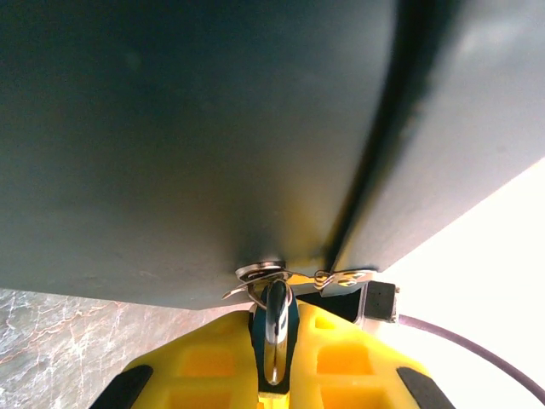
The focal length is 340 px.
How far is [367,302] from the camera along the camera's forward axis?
0.20 m

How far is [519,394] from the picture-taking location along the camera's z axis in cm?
54.1

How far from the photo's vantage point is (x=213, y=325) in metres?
0.08

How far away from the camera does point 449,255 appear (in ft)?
2.08

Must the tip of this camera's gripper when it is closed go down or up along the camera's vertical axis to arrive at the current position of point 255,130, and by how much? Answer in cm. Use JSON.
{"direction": "up", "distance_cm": 4.4}

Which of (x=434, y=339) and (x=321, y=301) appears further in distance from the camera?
(x=434, y=339)

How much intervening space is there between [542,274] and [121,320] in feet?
2.35

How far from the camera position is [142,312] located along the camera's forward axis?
0.22 meters

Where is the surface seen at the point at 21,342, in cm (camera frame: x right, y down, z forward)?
(-9.8, 5.4, 13.1)

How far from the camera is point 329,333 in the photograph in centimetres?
7.6

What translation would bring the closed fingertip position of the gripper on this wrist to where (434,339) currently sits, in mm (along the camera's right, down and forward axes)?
(293, 203, 494)

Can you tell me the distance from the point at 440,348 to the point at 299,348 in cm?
63.3

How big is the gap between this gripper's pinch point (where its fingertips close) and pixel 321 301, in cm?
12.2

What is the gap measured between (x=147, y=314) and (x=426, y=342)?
0.54 m

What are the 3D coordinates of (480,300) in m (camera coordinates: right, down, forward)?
(0.390, 0.174, 0.609)

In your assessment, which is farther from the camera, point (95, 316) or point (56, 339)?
point (95, 316)

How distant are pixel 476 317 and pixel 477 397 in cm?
13.0

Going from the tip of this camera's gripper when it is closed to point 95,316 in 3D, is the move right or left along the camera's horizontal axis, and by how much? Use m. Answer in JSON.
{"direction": "left", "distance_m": 0.091}

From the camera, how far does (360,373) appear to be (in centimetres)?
6.3

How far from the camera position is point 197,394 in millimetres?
58

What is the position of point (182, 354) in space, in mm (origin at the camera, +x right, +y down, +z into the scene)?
(-17, 30, 68)

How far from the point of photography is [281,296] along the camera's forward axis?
74 mm

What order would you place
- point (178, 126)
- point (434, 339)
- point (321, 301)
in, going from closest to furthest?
point (178, 126)
point (321, 301)
point (434, 339)

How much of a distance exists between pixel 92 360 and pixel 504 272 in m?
0.69

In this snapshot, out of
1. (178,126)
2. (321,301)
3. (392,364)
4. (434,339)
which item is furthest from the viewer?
(434,339)
